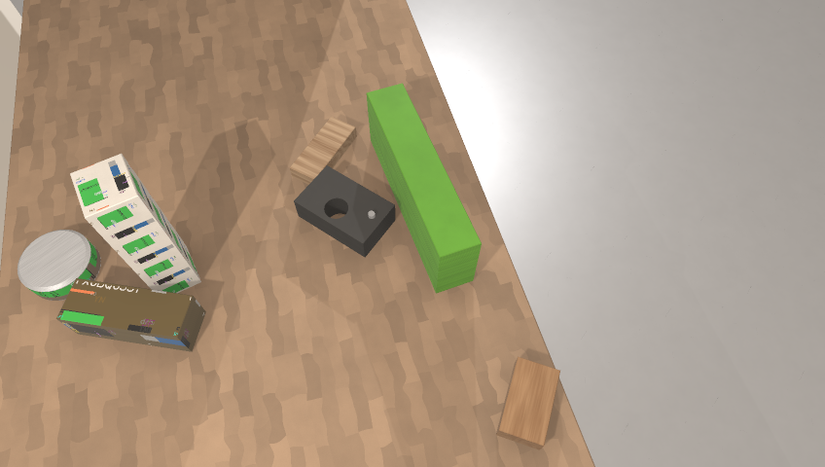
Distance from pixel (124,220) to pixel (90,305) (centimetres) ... 15 centimeters
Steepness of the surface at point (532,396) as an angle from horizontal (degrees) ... 0°
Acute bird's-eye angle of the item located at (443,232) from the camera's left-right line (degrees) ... 70°
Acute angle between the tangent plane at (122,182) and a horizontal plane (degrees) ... 0°
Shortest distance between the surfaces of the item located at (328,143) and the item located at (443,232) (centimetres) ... 2 centimeters
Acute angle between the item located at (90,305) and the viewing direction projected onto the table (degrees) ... 82°
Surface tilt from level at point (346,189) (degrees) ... 0°
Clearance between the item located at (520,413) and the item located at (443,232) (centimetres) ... 11 centimeters
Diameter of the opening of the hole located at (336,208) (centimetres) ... 3 centimeters
